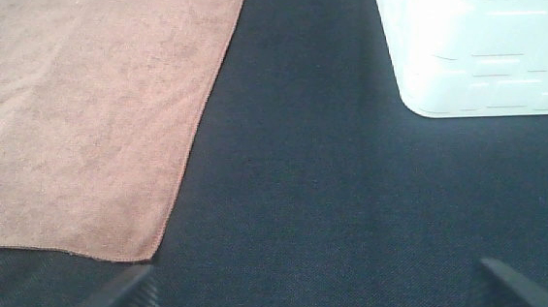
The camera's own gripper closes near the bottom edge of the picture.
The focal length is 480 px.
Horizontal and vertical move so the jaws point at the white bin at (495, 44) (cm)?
15.0 right, 3.0 up
